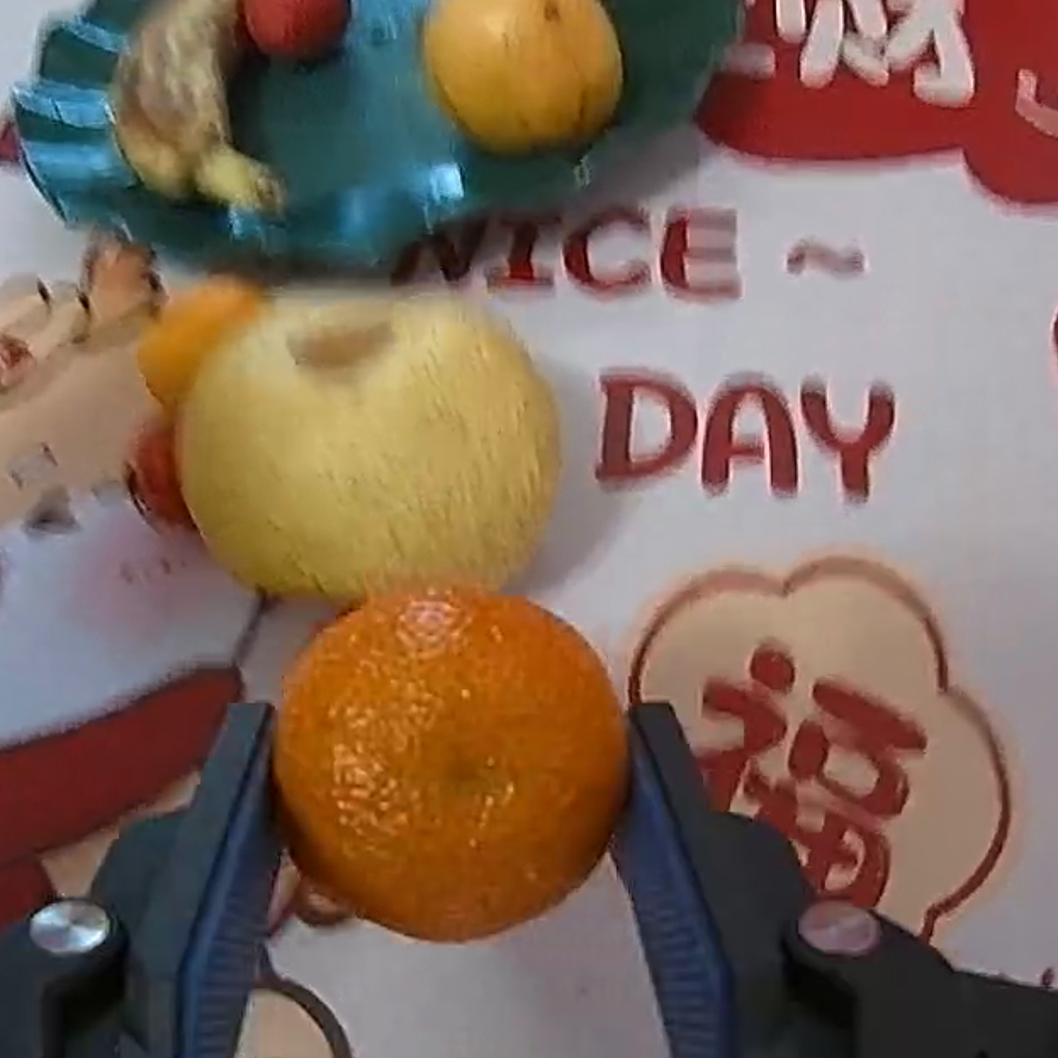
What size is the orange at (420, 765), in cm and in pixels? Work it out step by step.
Physical size ≈ 3.7 cm
Edge pixels: (274, 765), (627, 765)
Size in the image = 627 - 274 = 353 px
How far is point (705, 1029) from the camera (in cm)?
7.2
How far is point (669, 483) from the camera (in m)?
0.23
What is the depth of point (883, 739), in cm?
18.7
